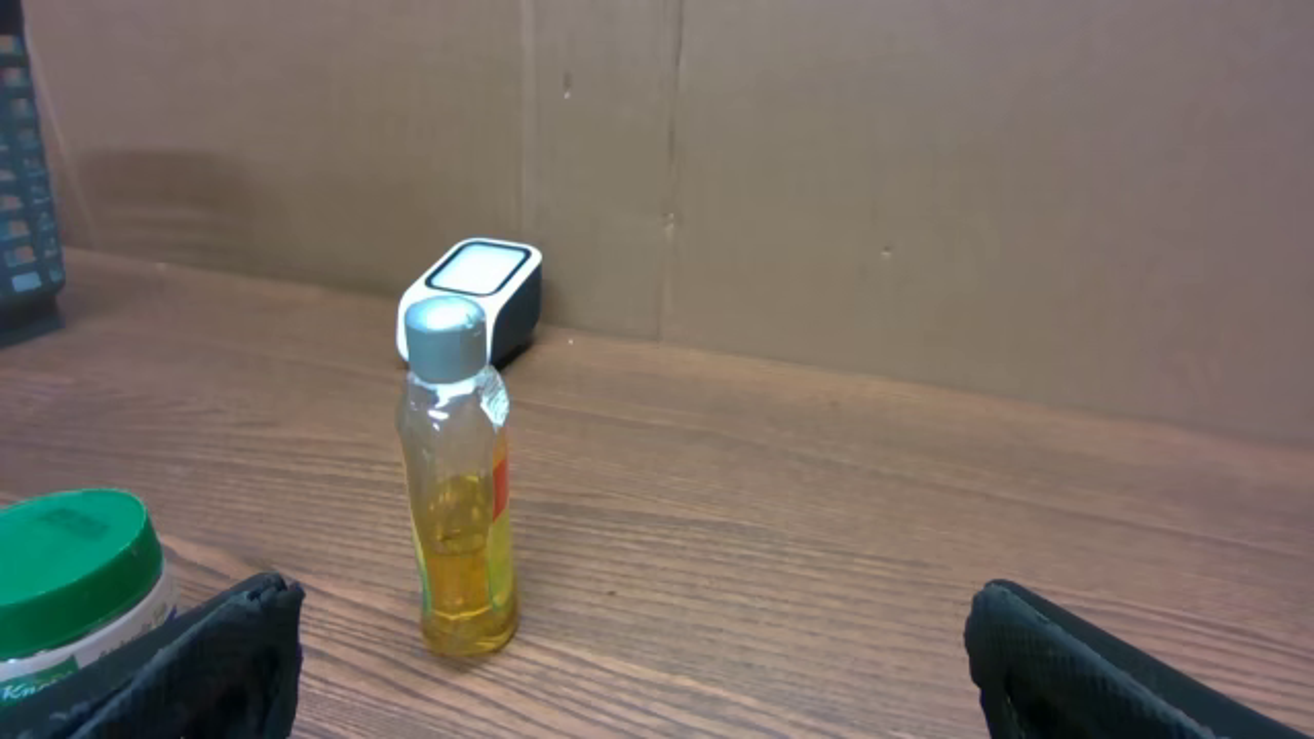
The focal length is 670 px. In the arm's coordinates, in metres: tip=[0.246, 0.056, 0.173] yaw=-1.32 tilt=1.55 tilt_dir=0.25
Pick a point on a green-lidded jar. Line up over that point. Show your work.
Green-lidded jar: at (74, 586)
Going straight down, the gripper lands: below the image
Offset right in the image ≈ -0.191 m
Offset up in the image ≈ 0.100 m
Image right, in the arm's axes = (cos(yaw), sin(yaw)) = (cos(-1.32), sin(-1.32)) = (0.248, -0.969)
Image up, in the arm's axes = (-sin(yaw), cos(yaw)) = (0.969, 0.248)
Move = offset right * image right + offset up * image up = -0.191 * (0.248, -0.969) + 0.100 * (0.969, 0.248) = (0.050, 0.210) m
Goal = tip + move = (0.246, 0.056) + (0.050, 0.210) = (0.296, 0.266) m
Distance to move = sqrt(0.050^2 + 0.210^2) = 0.216 m
Lined up before moving (within 0.02 m)? 0.216 >= 0.02, so no
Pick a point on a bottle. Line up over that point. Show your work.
Bottle: at (456, 483)
Going straight down, the gripper lands: below the image
Offset right in the image ≈ -0.074 m
Offset up in the image ≈ 0.153 m
Image right, in the arm's axes = (cos(yaw), sin(yaw)) = (cos(-1.32), sin(-1.32)) = (0.248, -0.969)
Image up, in the arm's axes = (-sin(yaw), cos(yaw)) = (0.969, 0.248)
Move = offset right * image right + offset up * image up = -0.074 * (0.248, -0.969) + 0.153 * (0.969, 0.248) = (0.130, 0.110) m
Goal = tip + move = (0.246, 0.056) + (0.130, 0.110) = (0.376, 0.166) m
Distance to move = sqrt(0.130^2 + 0.110^2) = 0.170 m
Lined up before moving (within 0.02 m)? 0.170 >= 0.02, so no
